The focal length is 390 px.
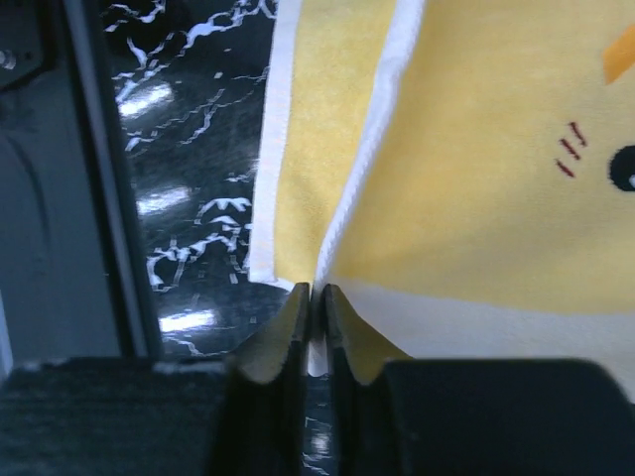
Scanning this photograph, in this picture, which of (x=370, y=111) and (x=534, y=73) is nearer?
(x=534, y=73)

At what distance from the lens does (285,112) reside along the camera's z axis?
21.0 centimetres

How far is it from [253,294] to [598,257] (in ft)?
0.561

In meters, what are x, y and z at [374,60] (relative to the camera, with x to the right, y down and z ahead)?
(0.026, -0.089, 0.190)

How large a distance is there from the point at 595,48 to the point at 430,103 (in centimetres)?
6.7

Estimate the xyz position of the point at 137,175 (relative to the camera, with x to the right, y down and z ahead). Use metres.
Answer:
(-0.122, -0.045, 0.257)

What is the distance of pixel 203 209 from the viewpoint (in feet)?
0.780

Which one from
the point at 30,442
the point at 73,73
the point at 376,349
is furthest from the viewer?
the point at 73,73

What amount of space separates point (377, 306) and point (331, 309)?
0.263 feet

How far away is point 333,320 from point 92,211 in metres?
0.237

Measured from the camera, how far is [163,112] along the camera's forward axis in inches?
9.70

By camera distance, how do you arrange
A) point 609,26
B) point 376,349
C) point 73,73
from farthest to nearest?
1. point 73,73
2. point 609,26
3. point 376,349

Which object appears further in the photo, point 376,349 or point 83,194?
point 83,194

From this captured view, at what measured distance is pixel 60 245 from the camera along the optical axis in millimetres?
285

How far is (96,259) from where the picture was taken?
0.273m

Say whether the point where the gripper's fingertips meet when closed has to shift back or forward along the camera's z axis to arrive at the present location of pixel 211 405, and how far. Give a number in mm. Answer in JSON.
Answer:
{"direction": "back", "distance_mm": 111}

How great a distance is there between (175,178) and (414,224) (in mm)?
153

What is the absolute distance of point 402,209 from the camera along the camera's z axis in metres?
0.186

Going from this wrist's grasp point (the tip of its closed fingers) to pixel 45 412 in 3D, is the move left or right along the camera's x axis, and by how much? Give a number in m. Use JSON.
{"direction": "left", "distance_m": 0.021}

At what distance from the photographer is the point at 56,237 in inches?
11.25

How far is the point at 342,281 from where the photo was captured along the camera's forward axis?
0.195 m

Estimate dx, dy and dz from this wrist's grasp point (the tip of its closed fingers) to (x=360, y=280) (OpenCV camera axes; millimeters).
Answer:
(21, -1, 44)

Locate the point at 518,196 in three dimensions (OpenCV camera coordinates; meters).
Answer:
(0.087, -0.020, 0.170)

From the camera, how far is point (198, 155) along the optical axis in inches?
9.34

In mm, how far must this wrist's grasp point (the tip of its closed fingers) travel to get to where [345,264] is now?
47

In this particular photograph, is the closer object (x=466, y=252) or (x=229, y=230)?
(x=466, y=252)

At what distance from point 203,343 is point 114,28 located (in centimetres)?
21.8
